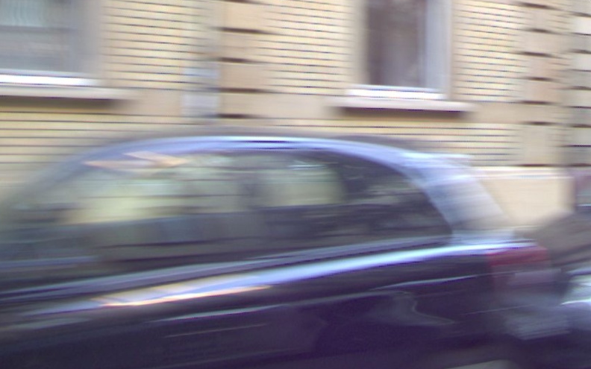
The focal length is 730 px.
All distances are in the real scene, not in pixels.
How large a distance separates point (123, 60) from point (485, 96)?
424 centimetres

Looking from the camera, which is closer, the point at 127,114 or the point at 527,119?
the point at 127,114

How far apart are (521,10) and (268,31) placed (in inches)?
133

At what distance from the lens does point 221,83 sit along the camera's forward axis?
25.1 feet

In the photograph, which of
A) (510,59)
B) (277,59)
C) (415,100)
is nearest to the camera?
(277,59)

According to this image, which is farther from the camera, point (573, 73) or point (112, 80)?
point (573, 73)

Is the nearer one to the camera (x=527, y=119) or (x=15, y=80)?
(x=15, y=80)

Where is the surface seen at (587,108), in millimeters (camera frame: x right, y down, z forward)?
(3935, -975, 9427)

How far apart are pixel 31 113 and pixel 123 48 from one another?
103 centimetres

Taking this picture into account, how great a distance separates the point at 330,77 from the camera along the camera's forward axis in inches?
319

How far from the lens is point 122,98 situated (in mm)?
7463

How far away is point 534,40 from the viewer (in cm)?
905

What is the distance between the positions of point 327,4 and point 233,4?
106cm

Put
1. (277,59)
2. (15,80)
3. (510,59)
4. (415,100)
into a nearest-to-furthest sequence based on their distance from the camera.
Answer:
(15,80), (277,59), (415,100), (510,59)

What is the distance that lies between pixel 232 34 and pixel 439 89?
267cm

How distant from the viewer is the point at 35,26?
7642 mm

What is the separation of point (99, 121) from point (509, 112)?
483 cm

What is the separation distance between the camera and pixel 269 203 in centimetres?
316

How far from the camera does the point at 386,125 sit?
27.6 feet

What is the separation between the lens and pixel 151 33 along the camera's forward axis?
296 inches

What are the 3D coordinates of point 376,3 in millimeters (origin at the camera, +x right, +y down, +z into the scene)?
(967, -2078, 8621)

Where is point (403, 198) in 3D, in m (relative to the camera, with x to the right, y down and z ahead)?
(0.52, 0.06, 3.48)

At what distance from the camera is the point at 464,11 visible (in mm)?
8665
